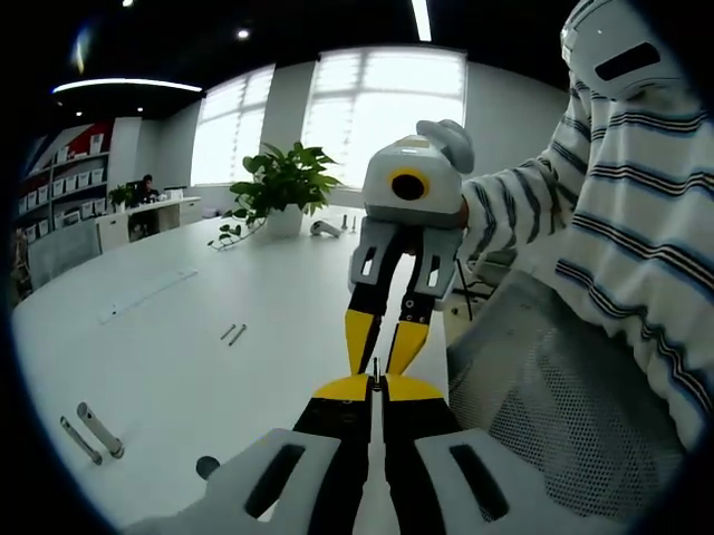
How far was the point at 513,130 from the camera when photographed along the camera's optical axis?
5.873ft

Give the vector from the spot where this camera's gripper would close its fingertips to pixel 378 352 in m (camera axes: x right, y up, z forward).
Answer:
(0.005, -0.056, 0.206)

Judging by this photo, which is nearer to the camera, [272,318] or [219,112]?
[272,318]

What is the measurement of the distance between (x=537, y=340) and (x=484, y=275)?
159.6cm

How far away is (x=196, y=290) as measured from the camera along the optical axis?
0.39 m

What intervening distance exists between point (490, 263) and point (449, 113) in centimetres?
160.8

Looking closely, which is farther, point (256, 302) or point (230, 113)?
point (230, 113)

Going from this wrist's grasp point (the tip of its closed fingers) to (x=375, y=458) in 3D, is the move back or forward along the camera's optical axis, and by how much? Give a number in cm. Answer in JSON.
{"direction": "forward", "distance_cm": 5.2}

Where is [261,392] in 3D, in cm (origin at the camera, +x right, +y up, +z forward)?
(-12.5, -13.6, 21.9)

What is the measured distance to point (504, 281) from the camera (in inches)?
11.92

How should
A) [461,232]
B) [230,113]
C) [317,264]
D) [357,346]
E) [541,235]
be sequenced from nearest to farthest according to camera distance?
[357,346]
[461,232]
[541,235]
[317,264]
[230,113]

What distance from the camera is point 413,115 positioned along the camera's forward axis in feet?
6.73

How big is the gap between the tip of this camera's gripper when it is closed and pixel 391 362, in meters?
0.03

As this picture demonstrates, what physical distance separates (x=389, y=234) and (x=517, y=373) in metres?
0.20

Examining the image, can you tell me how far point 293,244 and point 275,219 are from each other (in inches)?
4.92

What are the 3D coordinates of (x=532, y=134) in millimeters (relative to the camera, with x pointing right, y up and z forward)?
(1682, 1453, 1735)

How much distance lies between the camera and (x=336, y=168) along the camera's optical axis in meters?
2.39

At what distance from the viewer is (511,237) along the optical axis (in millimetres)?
265

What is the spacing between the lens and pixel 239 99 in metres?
2.34

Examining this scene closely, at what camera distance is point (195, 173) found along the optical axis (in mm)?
2854

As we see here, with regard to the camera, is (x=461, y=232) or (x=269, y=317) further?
(x=269, y=317)

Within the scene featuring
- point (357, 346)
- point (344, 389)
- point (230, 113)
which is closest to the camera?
point (344, 389)

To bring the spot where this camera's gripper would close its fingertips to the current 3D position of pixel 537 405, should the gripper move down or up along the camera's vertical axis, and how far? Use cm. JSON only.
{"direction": "down", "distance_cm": 7.0}

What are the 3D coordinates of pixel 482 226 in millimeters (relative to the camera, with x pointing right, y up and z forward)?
(126, 52, 246)

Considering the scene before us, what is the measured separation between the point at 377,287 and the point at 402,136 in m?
2.47

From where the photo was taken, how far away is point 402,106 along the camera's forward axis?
203.5cm

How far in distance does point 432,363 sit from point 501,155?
2.42 metres
